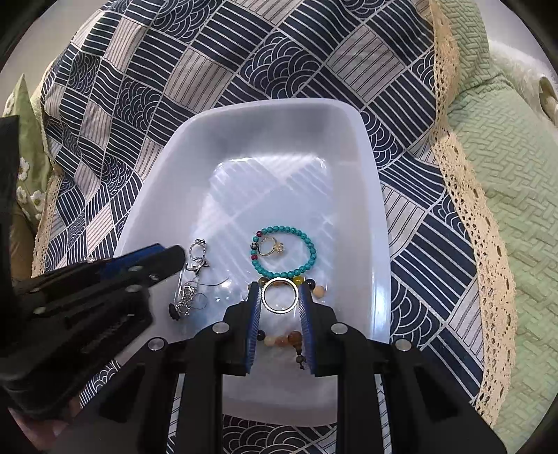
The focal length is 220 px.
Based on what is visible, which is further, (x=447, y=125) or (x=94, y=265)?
(x=447, y=125)

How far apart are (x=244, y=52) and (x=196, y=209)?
195 mm

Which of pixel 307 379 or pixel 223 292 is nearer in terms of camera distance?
pixel 307 379

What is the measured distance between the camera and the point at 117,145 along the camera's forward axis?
10.45 inches

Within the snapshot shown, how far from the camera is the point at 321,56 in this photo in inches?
6.76

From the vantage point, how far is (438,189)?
182mm

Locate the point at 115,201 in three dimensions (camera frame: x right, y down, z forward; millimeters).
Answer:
(-279, -54, 291)

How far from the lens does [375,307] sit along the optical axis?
10.6 centimetres

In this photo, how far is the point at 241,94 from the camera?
0.22 metres

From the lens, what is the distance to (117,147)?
0.27m

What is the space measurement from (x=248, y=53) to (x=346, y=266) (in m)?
0.25

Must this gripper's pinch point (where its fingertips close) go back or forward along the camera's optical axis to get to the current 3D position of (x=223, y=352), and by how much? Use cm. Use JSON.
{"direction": "back", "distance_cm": 6.2}

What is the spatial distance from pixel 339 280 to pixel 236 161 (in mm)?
197

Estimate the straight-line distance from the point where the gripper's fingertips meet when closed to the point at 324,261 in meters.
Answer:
0.07

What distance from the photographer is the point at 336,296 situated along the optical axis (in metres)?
0.17

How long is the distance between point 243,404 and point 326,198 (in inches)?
8.57

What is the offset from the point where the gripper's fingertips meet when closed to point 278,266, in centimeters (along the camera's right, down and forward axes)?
(-0.1, -0.6, 6.8)

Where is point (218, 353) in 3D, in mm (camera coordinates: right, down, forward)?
(-21, 43, 66)

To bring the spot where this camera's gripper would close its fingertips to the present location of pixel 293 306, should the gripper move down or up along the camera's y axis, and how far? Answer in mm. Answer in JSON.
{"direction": "down", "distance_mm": 27}

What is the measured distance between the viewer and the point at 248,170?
0.854ft

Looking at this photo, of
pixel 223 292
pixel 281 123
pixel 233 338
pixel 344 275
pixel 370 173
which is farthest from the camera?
pixel 281 123

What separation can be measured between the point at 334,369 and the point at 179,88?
310 mm

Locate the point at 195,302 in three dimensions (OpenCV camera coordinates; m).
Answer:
(-0.081, 0.068, 0.192)

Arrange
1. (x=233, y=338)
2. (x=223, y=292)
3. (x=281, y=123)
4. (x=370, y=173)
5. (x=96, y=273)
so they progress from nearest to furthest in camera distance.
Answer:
1. (x=233, y=338)
2. (x=96, y=273)
3. (x=370, y=173)
4. (x=223, y=292)
5. (x=281, y=123)

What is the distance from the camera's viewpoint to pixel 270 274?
0.19 metres

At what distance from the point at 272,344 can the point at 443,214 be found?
196 millimetres

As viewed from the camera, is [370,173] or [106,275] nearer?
[106,275]
